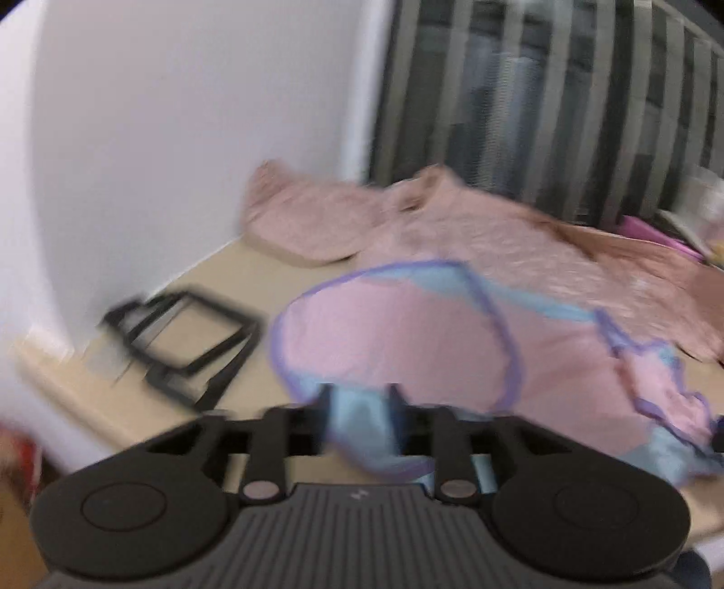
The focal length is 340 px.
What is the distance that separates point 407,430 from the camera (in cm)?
9.3

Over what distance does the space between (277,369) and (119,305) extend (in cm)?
16.5

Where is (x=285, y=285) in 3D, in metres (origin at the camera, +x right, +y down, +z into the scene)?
(-0.084, -0.026, 0.368)

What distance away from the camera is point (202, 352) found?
25.1 cm

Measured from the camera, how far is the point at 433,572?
1.49 inches

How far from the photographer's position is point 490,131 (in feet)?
2.424

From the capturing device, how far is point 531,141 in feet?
2.447

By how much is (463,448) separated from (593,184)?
1070 mm

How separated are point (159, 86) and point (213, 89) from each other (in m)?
0.091

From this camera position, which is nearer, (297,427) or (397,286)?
(297,427)

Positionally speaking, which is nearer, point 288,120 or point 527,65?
point 288,120

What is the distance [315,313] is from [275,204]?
0.278 meters

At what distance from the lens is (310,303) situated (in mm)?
342

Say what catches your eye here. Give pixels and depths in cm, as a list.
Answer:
- tan bench [149, 408]: 19.3 cm
- pink garment [407, 339]: 31.3 cm
- dusty-pink shirt [475, 235]: 60.1 cm

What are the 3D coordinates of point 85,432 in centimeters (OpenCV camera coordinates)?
(-21.5, 9.6, 18.5)

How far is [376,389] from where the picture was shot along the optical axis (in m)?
0.249

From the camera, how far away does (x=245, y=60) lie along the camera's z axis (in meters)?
0.330

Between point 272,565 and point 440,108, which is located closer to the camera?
point 272,565
